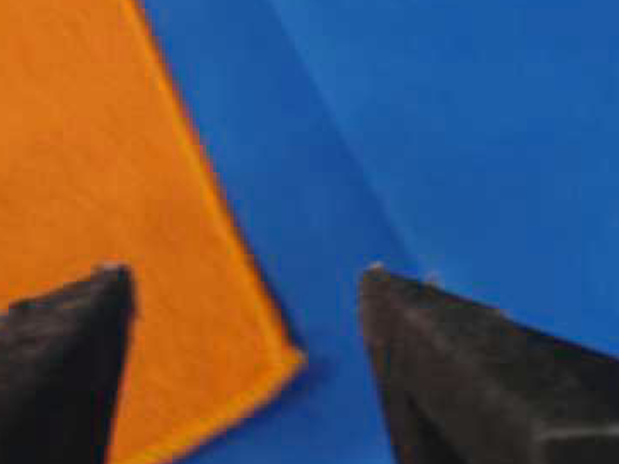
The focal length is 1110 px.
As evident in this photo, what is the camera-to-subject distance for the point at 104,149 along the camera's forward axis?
0.29 metres

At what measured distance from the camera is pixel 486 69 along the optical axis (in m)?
0.32

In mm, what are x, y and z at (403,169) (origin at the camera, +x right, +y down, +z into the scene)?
(25, -17, 304)

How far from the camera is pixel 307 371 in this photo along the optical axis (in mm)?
281

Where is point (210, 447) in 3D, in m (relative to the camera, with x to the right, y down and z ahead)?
(-0.025, 0.054, 0.274)

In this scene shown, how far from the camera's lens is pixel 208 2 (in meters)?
0.32

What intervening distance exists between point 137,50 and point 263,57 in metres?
0.04

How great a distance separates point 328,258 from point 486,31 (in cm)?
8.6

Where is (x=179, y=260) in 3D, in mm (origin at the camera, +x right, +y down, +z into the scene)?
(-33, 7, 283)

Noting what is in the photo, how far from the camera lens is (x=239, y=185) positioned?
0.30 metres

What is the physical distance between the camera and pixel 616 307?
292 millimetres

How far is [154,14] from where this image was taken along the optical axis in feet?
1.04

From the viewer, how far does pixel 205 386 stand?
27.4cm

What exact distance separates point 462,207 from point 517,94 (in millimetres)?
39

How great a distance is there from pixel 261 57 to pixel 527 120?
0.08m

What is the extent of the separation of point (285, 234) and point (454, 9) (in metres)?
0.09

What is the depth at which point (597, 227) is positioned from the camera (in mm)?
301

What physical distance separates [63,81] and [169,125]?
0.105ft
